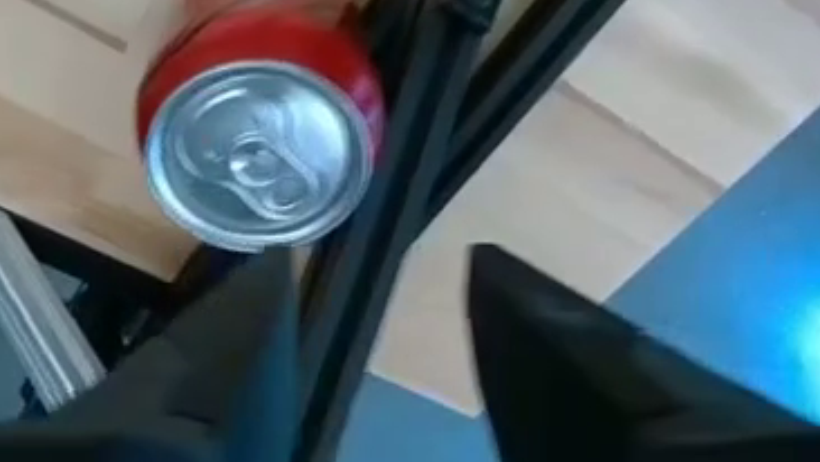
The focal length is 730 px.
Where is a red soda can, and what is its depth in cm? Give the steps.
Position in the image: (258, 99)
Edges: (138, 108), (368, 62)
Size in the image = √((368 − 138)² + (108 − 62)²) = 235 px
True size ≈ 5.7 cm
Depth = focal length × true size / size in the image = 730 × 5.7 / 235 = 17.7 cm
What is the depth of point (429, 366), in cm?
39.0
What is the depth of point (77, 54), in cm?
29.2
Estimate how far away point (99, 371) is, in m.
0.298
